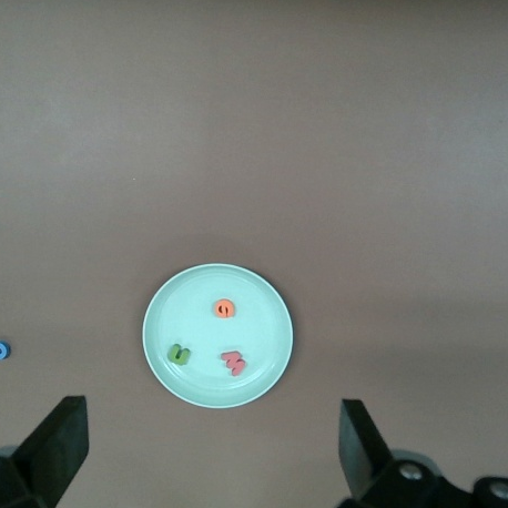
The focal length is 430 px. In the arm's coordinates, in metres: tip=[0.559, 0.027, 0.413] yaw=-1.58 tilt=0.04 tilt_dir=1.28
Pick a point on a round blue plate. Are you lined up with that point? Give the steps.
Round blue plate: pixel (180, 317)
Going straight down, the gripper lands at: (247, 264)
Error right in the image ~ -0.093 m
Error up in the image ~ -0.071 m
Image right, in the arm's axes = (cos(yaw), sin(yaw)) = (cos(-1.58), sin(-1.58)) = (-0.009, -1.000)
Image up, in the arm's axes = (-sin(yaw), cos(yaw)) = (1.000, -0.009)
Move = error right * image right + error up * image up = -0.093 * (-0.009, -1.000) + (-0.071) * (1.000, -0.009) = (-0.070, 0.094) m
Goal = tip + move = (0.559, 0.027) + (-0.070, 0.094) = (0.489, 0.121) m
Distance to move = sqrt((-0.070)**2 + 0.094**2) = 0.117 m
Lined up (within 0.02 m)? 0.117 >= 0.02, so no
